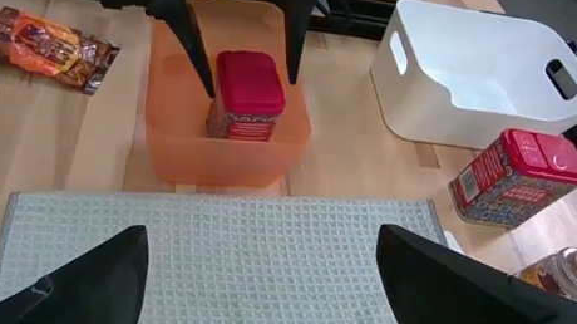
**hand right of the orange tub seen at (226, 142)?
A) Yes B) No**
A)

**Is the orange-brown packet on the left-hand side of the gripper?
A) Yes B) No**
A)

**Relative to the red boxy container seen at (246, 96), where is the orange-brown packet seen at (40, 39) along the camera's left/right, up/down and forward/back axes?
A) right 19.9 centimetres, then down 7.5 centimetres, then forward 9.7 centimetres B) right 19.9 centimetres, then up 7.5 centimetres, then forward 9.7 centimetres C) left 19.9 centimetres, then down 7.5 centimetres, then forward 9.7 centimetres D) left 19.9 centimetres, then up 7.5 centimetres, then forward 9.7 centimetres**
D)

